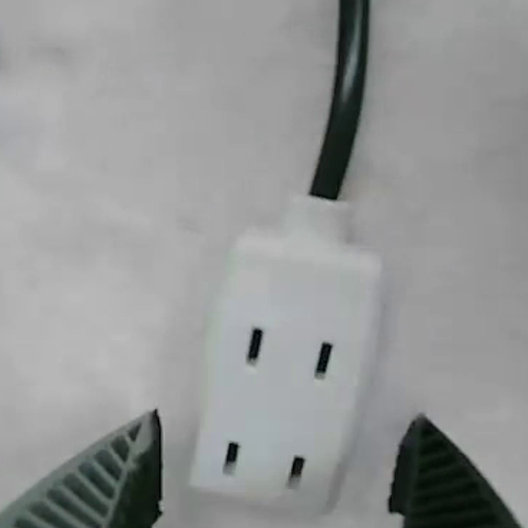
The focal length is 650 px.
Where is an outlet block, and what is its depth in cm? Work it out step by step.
Position in the image: (300, 333)
Opposite edges: (254, 501), (322, 200)
Span in pixels = √((322 - 254)² + (501 - 200)²) = 309 px
Physical span ≈ 5.7 cm
Depth = focal length · physical span / span in pixels = 650 · 5.7 / 309 = 12.0 cm
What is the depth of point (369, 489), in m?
0.142
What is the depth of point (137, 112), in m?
0.125
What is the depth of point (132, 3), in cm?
12.0
